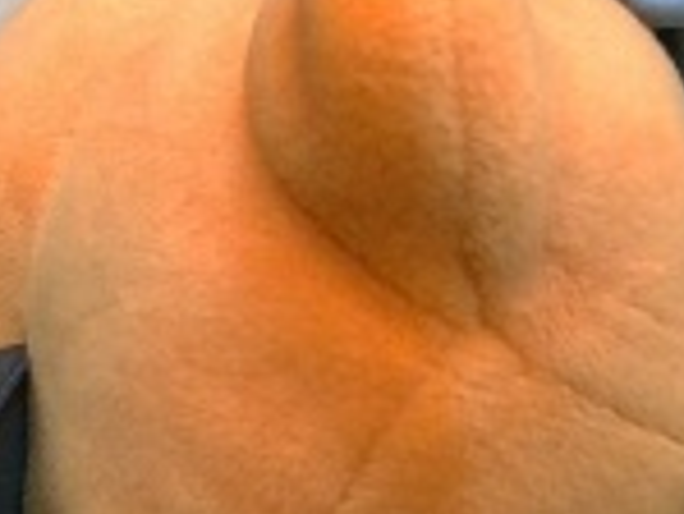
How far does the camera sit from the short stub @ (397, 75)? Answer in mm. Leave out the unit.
68
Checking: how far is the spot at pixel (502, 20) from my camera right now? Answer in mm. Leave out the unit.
70
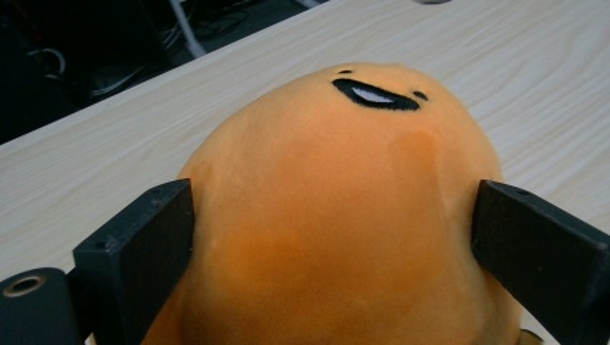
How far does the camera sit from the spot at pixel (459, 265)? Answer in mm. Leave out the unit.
89
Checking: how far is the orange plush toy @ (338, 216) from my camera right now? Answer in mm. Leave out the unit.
81
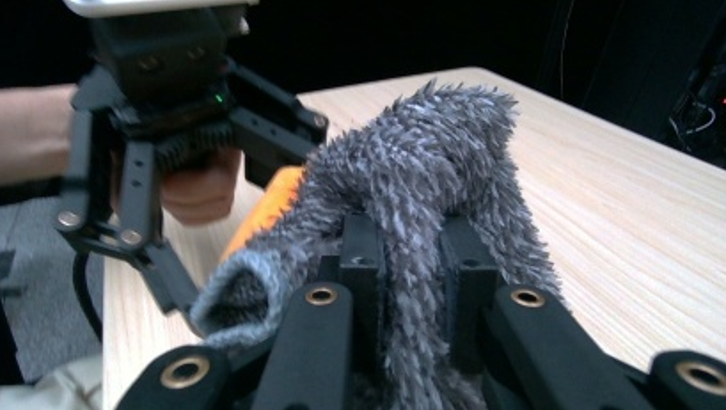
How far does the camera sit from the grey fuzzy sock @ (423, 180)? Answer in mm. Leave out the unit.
86
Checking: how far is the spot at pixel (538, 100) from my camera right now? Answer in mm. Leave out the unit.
581
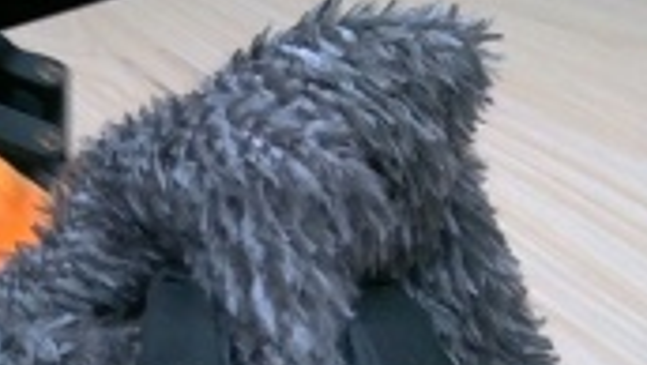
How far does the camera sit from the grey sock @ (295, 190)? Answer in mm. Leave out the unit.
88
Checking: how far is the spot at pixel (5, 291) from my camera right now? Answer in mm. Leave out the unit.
89
